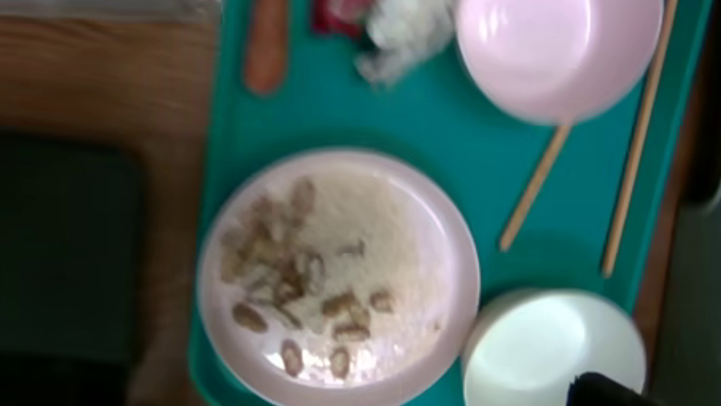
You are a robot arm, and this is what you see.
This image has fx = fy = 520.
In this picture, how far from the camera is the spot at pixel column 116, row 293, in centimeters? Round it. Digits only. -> 35
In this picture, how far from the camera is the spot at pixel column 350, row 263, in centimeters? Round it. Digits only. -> 35
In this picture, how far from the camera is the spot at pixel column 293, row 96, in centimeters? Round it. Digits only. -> 34
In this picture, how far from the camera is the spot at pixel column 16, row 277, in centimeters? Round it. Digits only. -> 34
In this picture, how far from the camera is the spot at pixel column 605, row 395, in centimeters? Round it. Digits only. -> 9
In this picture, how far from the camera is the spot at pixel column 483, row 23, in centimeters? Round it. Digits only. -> 32
